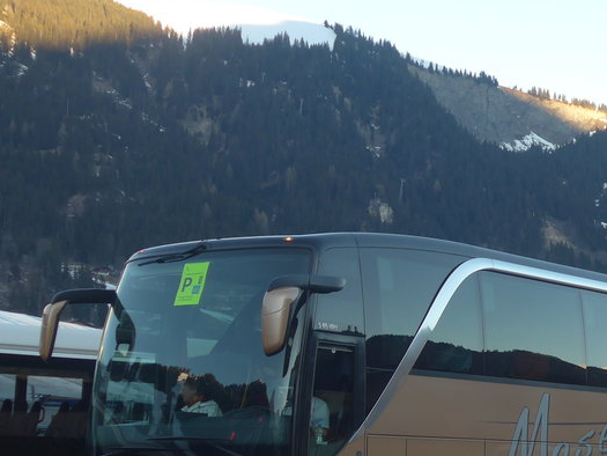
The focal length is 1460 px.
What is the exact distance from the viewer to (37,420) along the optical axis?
18.5 m

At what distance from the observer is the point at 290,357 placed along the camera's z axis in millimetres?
12058

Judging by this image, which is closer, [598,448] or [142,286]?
[142,286]

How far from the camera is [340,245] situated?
12.7 m

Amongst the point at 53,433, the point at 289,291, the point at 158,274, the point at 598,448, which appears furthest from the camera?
the point at 53,433

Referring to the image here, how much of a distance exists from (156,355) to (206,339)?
1.59 feet

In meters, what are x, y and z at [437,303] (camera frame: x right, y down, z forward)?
(1.24, 0.70, 13.42)

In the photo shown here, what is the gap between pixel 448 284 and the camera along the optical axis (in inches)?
537

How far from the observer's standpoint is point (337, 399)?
1227cm

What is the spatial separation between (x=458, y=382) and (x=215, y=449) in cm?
274

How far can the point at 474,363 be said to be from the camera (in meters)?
13.8

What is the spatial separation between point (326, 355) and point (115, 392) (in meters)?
1.93

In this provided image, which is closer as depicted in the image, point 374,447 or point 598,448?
point 374,447

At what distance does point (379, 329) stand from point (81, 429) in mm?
7391

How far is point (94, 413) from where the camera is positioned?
12.9 m

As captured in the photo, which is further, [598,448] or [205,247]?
[598,448]

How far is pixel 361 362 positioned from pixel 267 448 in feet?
4.06

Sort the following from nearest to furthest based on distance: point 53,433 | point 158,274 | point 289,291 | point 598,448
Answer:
point 289,291
point 158,274
point 598,448
point 53,433

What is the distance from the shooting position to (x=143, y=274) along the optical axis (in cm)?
1325

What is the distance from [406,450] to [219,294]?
216 centimetres

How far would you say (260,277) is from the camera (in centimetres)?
1253

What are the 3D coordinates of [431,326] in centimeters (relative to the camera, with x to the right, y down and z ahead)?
(118, 91, 1332)

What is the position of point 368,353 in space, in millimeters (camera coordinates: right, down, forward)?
(561, 1092, 12656)
